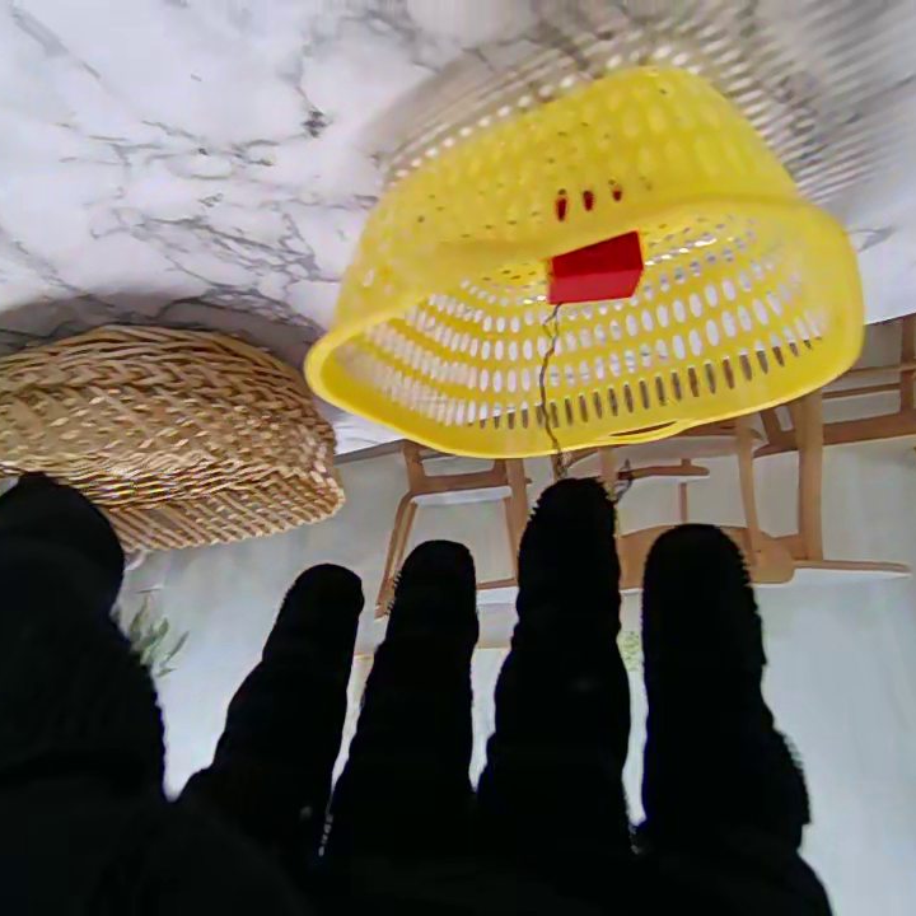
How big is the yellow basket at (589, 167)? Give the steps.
Actual span ≈ 12.9 cm
Edges: (322, 338), (814, 208)
Span in pixels = √((814 − 322)² + (338 − 208)²) = 509 px
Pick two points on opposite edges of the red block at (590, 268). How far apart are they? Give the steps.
Actual span ≈ 3.3 cm
Edges: (548, 273), (643, 263)
Span in pixels = √((643 − 548)² + (273 − 263)²) = 96 px
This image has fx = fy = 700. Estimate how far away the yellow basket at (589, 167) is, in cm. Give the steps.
Depth = focal length × actual span ÷ span in pixels = 700 × 12.9 ÷ 509 = 17.7 cm
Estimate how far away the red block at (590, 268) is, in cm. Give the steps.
Depth = focal length × actual span ÷ span in pixels = 700 × 3.3 ÷ 96 = 24.1 cm
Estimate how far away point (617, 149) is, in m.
0.174
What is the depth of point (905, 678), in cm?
57.2
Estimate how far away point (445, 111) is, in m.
0.213
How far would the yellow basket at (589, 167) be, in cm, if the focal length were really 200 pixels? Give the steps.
Depth = focal length × actual span ÷ span in pixels = 200 × 12.9 ÷ 509 = 5.1 cm
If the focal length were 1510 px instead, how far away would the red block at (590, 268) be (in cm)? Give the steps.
Depth = focal length × actual span ÷ span in pixels = 1510 × 3.3 ÷ 96 = 51.9 cm
